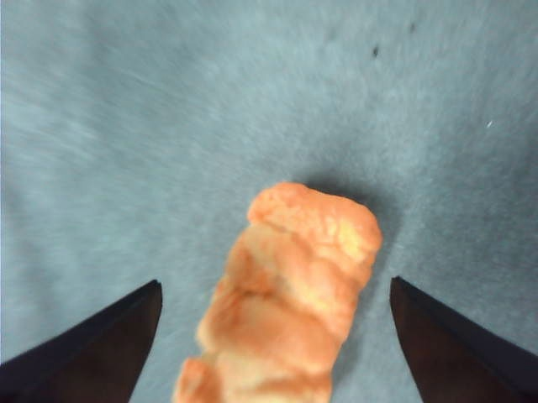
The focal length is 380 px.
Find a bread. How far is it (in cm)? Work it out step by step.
Position in the image: (275, 325)
Opposite edges: (217, 286), (349, 329)
Apparent size = √((349 - 217)² + (329 - 286)²) = 139 px
Physical size ≈ 5.5 cm
Depth = focal length · physical size / apparent size = 380 · 5.5 / 139 = 15.0 cm
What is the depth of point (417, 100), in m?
0.185
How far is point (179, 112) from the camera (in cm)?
20.5
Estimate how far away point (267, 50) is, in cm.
20.3
